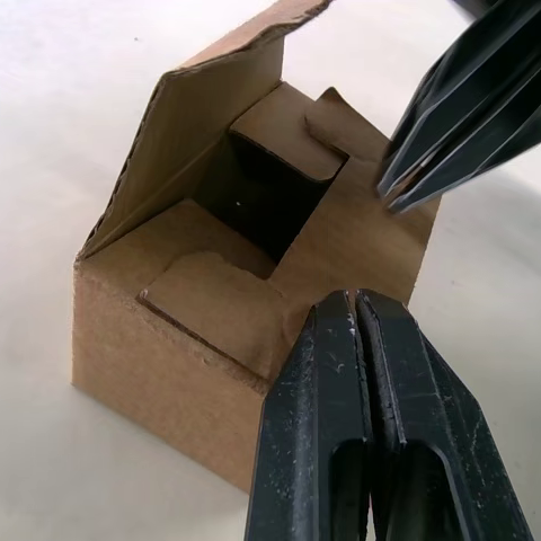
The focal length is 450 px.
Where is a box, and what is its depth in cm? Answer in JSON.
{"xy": [178, 327], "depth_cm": 8.8}
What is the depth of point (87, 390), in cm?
11.7
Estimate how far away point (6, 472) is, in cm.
10.3
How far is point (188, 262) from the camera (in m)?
0.097
